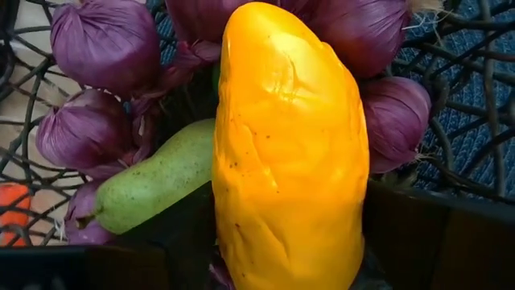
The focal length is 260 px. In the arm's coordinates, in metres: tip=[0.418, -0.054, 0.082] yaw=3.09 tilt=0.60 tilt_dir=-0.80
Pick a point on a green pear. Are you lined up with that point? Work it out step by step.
Green pear: pixel (153, 185)
Spot straight below the gripper: (287, 189)
Offset right in the picture ~ -0.054 m
Offset up in the picture ~ 0.001 m
Picture right, in the arm's axes = (cos(yaw), sin(yaw)) = (cos(3.09), sin(3.09)) = (-0.999, 0.052)
Picture up, in the arm's axes = (-sin(yaw), cos(yaw)) = (-0.052, -0.999)
Move = offset right * picture right + offset up * picture up = -0.054 * (-0.999, 0.052) + 0.001 * (-0.052, -0.999) = (0.054, -0.004) m
Target = tip + move = (0.418, -0.054) + (0.054, -0.004) = (0.472, -0.058) m
Length of the move = sqrt(0.054**2 + (-0.004)**2) = 0.054 m
Lined up (within 0.02 m)? 0.054 >= 0.02, so no
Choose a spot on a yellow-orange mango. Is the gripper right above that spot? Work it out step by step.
Yellow-orange mango: pixel (290, 145)
Spot straight below the gripper: (287, 189)
Offset right in the picture ~ 0.013 m
Offset up in the picture ~ 0.017 m
Picture right, in the arm's axes = (cos(yaw), sin(yaw)) = (cos(3.09), sin(3.09)) = (-0.999, 0.052)
Picture up, in the arm's axes = (-sin(yaw), cos(yaw)) = (-0.052, -0.999)
Move = offset right * picture right + offset up * picture up = 0.013 * (-0.999, 0.052) + 0.017 * (-0.052, -0.999) = (-0.014, -0.016) m
Target = tip + move = (0.418, -0.054) + (-0.014, -0.016) = (0.404, -0.070) m
Length of the move = sqrt((-0.014)**2 + (-0.016)**2) = 0.021 m
Lined up (within 0.02 m)? 0.021 >= 0.02, so no
